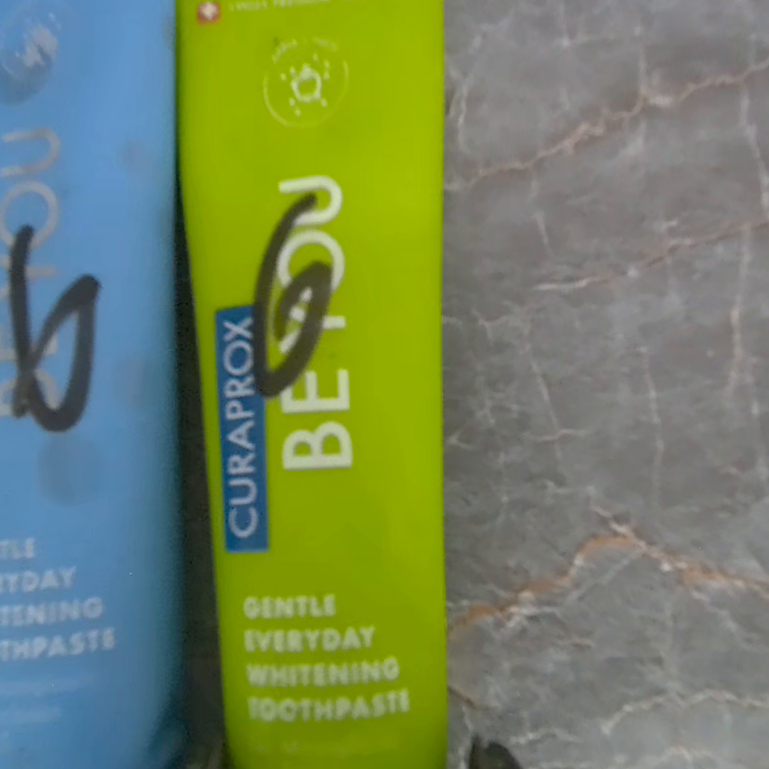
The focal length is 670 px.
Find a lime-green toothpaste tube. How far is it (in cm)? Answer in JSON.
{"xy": [313, 34], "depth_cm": 10.5}
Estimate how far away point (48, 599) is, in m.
0.090
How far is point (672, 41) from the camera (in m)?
0.114
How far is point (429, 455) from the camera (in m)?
0.091
